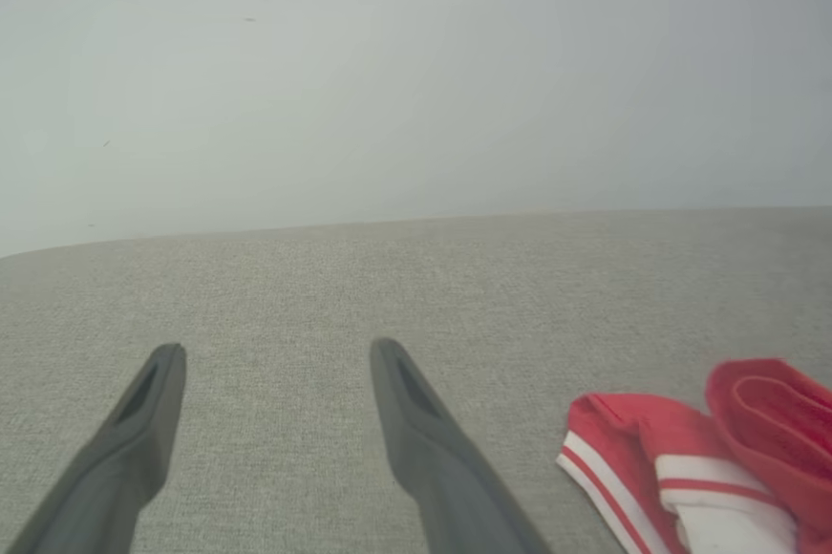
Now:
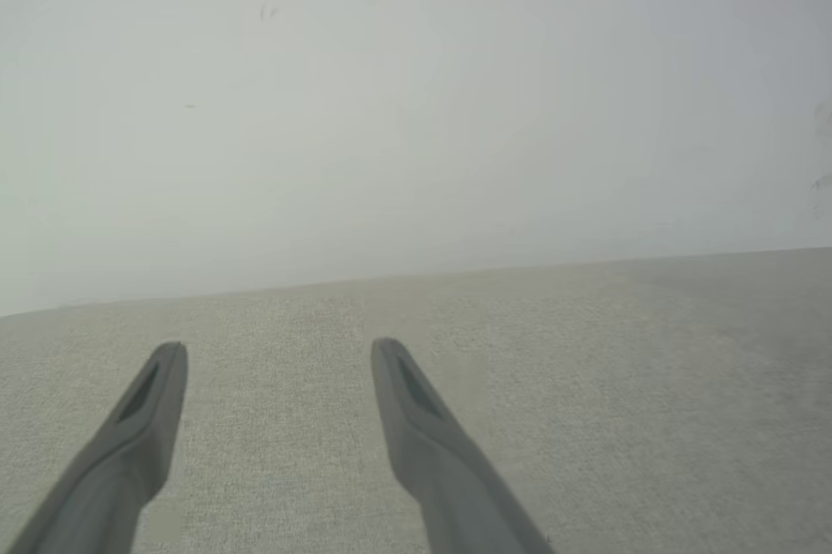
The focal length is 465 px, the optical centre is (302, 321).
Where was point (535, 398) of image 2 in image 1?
[658, 355]
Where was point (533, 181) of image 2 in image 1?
[630, 116]
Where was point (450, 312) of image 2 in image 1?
[545, 256]
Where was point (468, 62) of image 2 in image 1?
out of view
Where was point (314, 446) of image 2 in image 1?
hidden
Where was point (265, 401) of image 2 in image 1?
[339, 344]
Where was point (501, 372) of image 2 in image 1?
[615, 323]
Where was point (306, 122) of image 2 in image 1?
[376, 41]
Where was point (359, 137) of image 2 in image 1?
[436, 59]
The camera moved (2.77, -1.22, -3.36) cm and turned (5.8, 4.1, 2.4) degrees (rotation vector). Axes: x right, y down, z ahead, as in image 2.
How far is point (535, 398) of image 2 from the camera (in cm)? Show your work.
Match in image 1: (658, 355)
Lens distortion: too large to triangulate
Depth ≈ 27.9 cm
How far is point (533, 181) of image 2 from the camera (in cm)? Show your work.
Match in image 1: (630, 116)
Lens distortion: too large to triangulate
Depth ≈ 60.0 cm
